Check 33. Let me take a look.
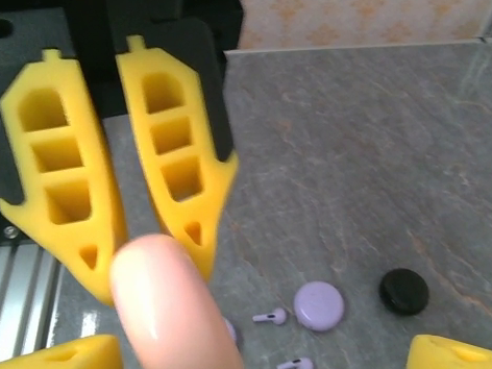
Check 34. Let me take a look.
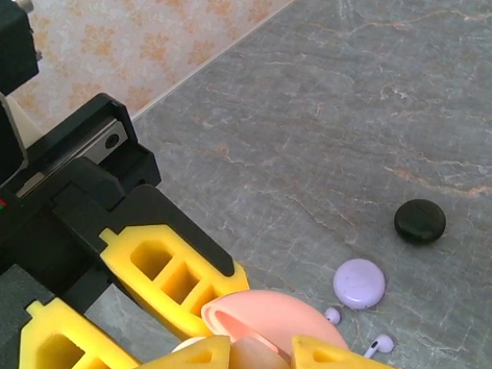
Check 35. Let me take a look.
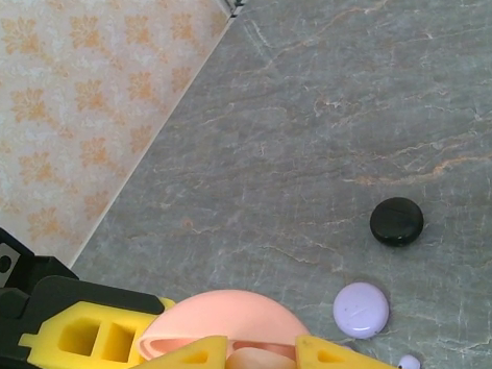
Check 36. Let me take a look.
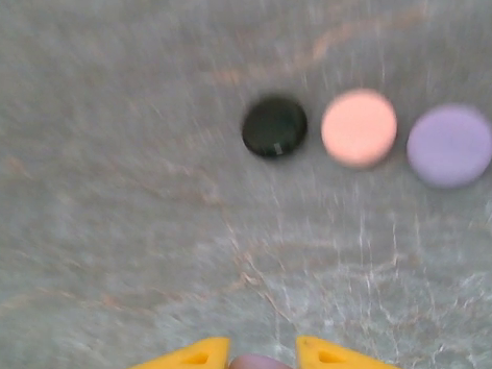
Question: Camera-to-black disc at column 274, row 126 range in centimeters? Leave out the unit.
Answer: 28.6

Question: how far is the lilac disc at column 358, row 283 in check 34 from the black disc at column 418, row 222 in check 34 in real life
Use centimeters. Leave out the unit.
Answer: 8.7

